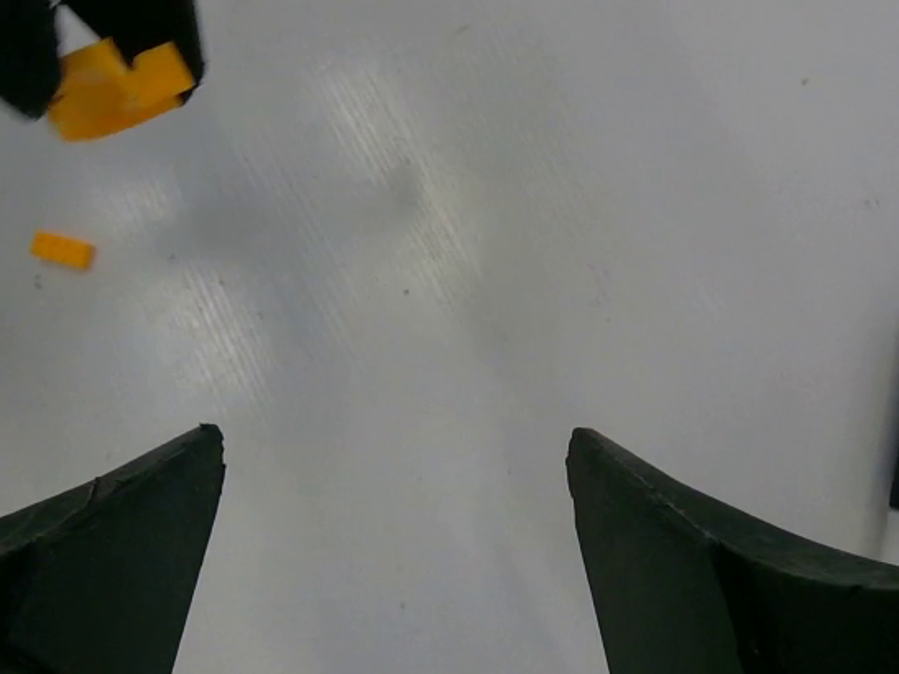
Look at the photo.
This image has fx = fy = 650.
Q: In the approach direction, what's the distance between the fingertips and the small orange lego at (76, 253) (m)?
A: Approx. 0.211 m.
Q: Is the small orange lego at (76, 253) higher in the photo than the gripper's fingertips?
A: Yes.
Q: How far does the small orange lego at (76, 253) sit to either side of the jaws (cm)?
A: Left: 19.9 cm.
